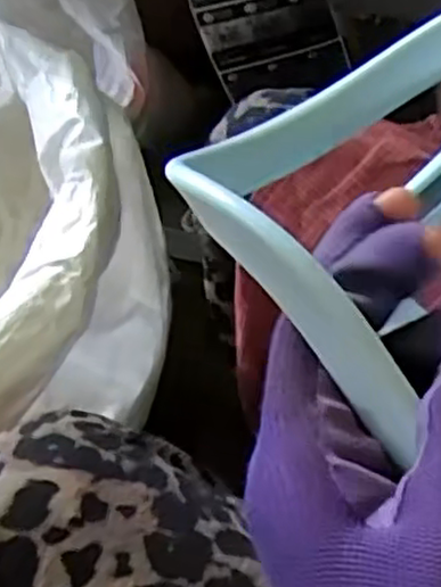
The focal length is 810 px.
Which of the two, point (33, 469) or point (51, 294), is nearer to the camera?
point (33, 469)

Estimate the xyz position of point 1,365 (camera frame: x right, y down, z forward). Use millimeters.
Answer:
(-129, 42, 487)

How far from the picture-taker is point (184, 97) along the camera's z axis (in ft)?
3.94

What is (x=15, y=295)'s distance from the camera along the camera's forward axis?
0.51 meters

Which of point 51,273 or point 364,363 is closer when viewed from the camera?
point 364,363

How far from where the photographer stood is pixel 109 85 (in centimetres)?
94.9

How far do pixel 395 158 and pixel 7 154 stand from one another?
367 mm

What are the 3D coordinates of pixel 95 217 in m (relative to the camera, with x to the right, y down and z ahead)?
(-0.081, -0.050, 0.525)

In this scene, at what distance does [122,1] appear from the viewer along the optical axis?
0.93 metres

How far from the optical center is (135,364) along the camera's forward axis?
0.58 m

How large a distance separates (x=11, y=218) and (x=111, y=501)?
0.37m

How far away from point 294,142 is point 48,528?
200 mm

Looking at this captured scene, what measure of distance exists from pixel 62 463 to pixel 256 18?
352 millimetres

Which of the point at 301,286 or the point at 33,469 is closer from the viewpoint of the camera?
the point at 301,286

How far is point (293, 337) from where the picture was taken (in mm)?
211

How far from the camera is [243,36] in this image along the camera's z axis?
0.59 meters

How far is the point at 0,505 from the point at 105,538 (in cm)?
5.0

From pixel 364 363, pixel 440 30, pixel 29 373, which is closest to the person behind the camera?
pixel 364 363

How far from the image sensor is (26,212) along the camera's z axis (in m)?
0.70

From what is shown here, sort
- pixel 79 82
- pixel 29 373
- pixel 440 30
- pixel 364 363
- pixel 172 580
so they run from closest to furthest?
pixel 364 363 → pixel 440 30 → pixel 172 580 → pixel 29 373 → pixel 79 82

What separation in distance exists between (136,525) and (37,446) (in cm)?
6.2

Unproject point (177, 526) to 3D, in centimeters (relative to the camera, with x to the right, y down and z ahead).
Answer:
(-1.9, 10.6, 37.9)

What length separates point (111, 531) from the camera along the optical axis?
36.6 centimetres
